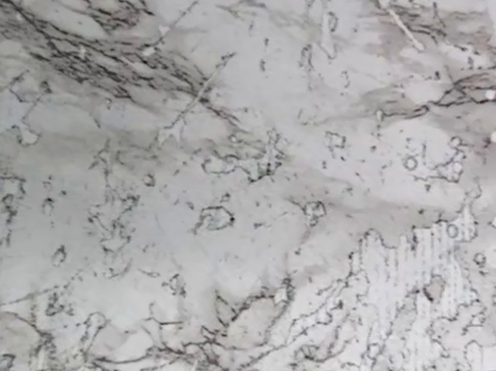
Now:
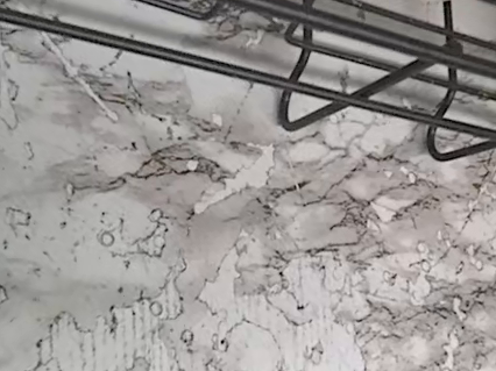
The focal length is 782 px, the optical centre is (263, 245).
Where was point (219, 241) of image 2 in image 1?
out of view
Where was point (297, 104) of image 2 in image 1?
out of view
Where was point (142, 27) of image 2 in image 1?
out of view
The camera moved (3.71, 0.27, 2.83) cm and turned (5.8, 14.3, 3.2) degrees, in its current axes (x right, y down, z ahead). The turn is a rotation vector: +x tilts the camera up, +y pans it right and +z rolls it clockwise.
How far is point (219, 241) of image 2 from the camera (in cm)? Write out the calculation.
Match in image 1: out of view, so can't triangulate
Depth ≈ 31.2 cm
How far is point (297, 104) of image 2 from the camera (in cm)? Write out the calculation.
Match in image 1: out of view, so can't triangulate
Depth ≈ 34.6 cm
